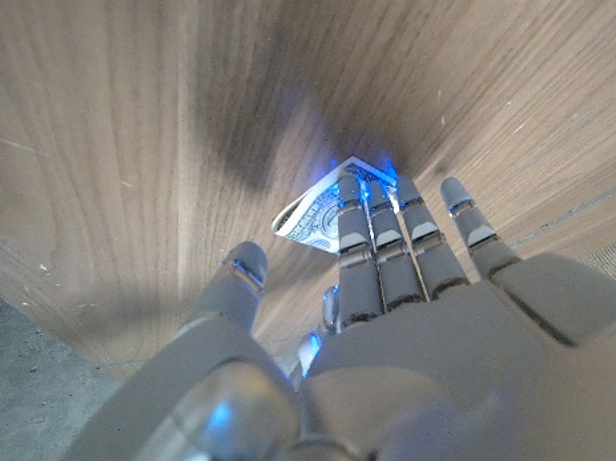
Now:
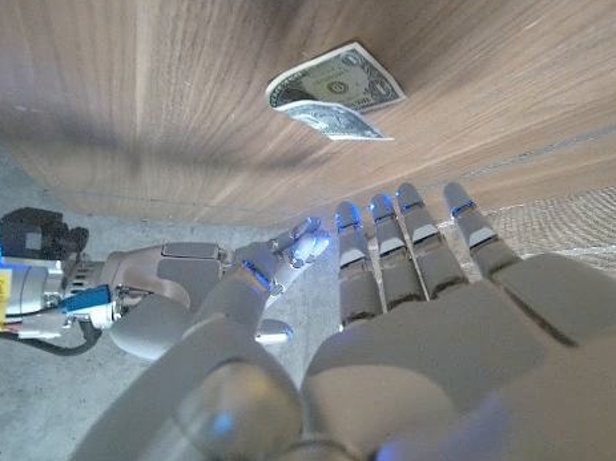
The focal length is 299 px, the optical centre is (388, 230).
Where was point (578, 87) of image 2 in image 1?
[579, 159]
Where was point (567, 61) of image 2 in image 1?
[562, 144]
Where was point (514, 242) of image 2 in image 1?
hidden
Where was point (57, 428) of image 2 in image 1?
out of view
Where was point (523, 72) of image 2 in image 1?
[523, 162]
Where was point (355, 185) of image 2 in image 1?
hidden
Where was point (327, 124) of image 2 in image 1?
hidden
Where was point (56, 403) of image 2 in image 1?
out of view
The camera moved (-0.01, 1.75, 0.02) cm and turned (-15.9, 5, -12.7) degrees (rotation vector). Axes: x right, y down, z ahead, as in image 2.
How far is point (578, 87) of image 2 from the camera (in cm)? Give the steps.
Same point in image 1: (579, 159)
Lens distortion: small, but non-square pixels can throw off triangulation
Estimated depth ≈ 22.1 cm
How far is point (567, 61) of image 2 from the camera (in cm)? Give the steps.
Same point in image 1: (562, 144)
Lens distortion: small, but non-square pixels can throw off triangulation
Estimated depth ≈ 19.3 cm
